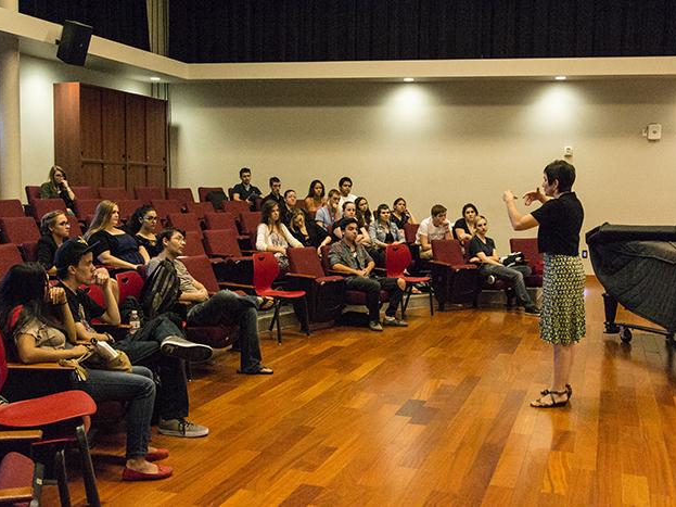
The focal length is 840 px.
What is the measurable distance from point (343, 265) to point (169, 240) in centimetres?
265

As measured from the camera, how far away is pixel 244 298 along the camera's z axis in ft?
17.9

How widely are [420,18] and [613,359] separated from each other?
722cm

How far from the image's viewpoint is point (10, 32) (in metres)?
8.72

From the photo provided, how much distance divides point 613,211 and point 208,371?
27.1 feet

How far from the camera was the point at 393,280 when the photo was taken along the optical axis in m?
7.78

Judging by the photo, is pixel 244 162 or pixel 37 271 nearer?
pixel 37 271

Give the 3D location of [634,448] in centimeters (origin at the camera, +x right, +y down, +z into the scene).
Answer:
(147, 97, 419)

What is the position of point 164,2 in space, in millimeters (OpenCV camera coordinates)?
(-2657, -3837, 12831)

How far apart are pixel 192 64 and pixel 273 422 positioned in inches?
351

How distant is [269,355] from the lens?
20.4ft

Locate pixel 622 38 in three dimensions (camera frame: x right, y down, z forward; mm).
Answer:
(3891, -2941, 11585)

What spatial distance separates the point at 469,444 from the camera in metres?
4.20

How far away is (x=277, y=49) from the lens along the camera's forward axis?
41.3 feet

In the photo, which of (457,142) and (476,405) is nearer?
(476,405)

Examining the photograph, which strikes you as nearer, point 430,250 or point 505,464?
point 505,464

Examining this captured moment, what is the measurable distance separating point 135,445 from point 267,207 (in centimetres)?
430

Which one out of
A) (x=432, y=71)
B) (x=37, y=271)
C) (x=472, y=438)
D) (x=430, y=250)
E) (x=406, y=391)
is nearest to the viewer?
(x=37, y=271)

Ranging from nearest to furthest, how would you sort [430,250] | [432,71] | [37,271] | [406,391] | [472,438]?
[37,271] → [472,438] → [406,391] → [430,250] → [432,71]

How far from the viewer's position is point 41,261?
5.61 meters

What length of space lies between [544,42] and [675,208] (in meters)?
3.00

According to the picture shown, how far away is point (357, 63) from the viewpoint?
1191 centimetres

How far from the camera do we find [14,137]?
31.2 feet
